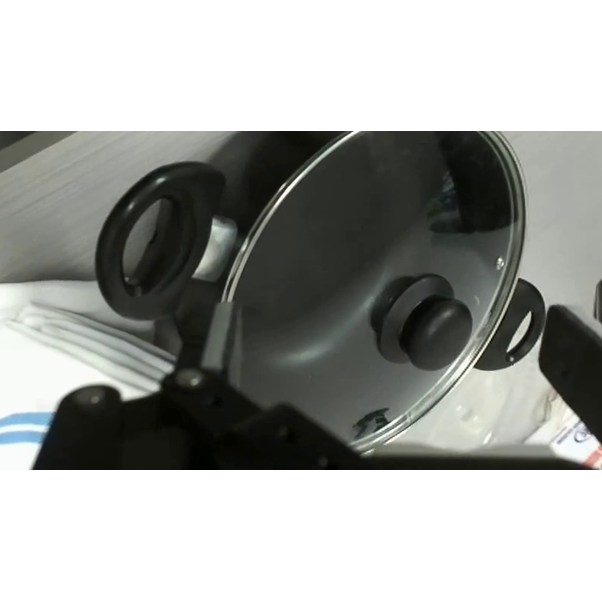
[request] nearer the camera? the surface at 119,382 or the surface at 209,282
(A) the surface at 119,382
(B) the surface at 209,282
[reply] B
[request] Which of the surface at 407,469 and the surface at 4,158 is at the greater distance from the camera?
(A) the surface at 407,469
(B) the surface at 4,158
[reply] B
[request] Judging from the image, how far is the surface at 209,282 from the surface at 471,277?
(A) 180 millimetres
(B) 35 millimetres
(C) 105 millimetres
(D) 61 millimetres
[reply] A
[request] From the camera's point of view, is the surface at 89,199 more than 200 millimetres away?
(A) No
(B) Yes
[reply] B
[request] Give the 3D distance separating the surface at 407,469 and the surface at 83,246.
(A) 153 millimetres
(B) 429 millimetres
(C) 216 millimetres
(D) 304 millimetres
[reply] D
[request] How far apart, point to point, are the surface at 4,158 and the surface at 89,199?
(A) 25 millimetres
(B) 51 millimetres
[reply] B
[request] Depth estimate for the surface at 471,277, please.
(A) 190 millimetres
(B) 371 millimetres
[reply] B
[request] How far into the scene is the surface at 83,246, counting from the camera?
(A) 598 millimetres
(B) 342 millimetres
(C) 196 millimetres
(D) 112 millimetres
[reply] B
